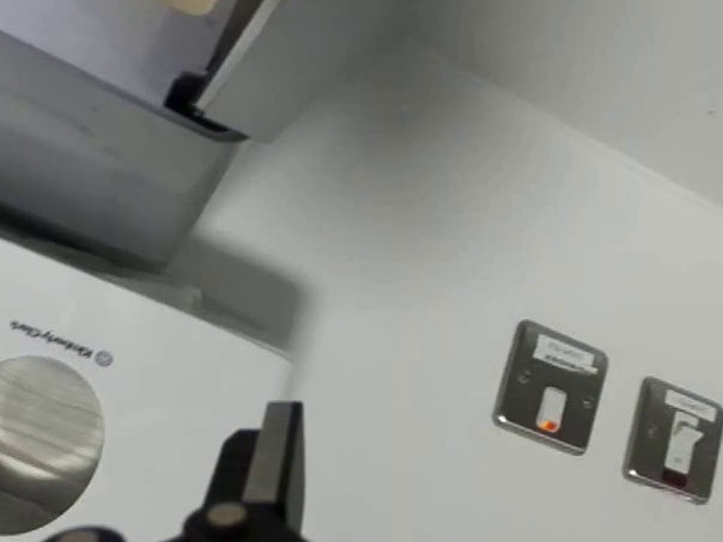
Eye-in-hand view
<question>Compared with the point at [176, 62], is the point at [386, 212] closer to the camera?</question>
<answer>no</answer>
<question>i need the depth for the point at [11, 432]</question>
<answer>Estimated at 15.2 inches.</answer>
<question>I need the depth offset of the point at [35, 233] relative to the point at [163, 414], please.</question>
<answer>The point at [35, 233] sits 3.5 inches further back.</answer>
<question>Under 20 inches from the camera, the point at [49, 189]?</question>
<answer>yes</answer>
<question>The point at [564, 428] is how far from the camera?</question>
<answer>I'd say 25.0 inches.</answer>
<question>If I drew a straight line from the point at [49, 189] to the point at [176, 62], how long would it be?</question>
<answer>Around 6.2 inches, point to point.</answer>
